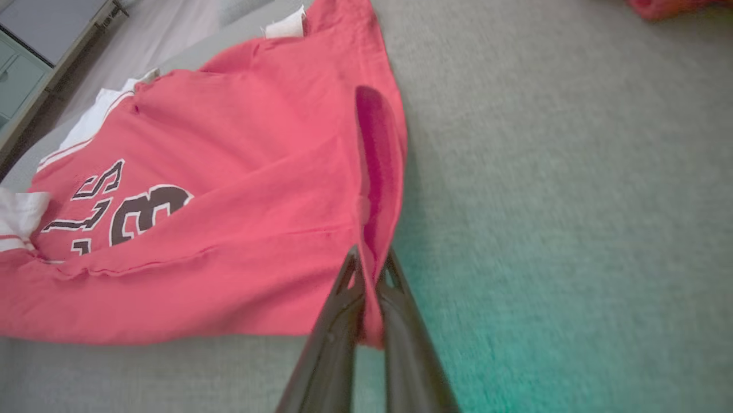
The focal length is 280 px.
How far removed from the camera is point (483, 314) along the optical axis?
0.106 m

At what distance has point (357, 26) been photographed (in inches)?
7.14

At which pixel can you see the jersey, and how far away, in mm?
[200, 201], 147 mm

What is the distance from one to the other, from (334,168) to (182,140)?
0.129 m

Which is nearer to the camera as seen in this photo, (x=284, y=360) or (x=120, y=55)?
(x=284, y=360)

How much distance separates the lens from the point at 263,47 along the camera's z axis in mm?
199

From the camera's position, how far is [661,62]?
0.118m

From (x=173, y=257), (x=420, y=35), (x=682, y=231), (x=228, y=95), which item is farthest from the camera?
(x=228, y=95)

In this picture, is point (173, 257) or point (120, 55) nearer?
point (173, 257)

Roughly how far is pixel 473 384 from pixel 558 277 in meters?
0.049

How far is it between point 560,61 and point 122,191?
0.905ft

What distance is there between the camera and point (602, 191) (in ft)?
0.352

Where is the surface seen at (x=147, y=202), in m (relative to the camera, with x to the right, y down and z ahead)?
(-0.139, -0.017, 0.176)

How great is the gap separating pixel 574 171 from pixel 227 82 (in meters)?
0.222

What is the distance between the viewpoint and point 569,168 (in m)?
0.114

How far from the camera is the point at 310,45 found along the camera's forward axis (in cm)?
18.4

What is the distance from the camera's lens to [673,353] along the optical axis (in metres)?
0.084

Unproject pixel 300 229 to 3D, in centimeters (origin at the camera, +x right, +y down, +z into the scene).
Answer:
(-3.0, 0.0, 12.6)
